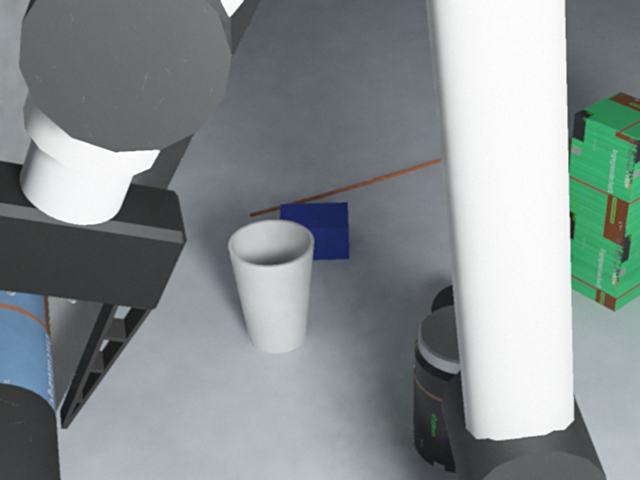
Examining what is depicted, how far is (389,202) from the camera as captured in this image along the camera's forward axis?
1378mm

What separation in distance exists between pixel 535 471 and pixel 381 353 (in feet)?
1.44

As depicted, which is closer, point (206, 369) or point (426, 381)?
point (426, 381)

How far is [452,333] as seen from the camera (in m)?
0.96

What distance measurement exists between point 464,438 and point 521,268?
156 millimetres

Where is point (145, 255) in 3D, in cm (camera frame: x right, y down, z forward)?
(-9.5, 0.8, 61.7)

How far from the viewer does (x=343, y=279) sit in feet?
4.09

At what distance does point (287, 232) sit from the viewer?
1141mm

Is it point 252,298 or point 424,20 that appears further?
point 424,20

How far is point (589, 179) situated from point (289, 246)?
0.31 metres

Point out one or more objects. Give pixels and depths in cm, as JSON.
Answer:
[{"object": "block", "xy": [322, 227], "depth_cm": 125.8}]

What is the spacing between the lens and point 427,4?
58.1 centimetres

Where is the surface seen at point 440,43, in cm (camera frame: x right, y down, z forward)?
(6.2, -10.0, 58.0)

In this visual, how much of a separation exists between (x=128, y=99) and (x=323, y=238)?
0.77 meters

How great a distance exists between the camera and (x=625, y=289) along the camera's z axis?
46.29 inches

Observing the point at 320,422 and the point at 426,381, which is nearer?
the point at 426,381

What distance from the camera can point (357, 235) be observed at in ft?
4.33

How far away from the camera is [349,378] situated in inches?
43.65
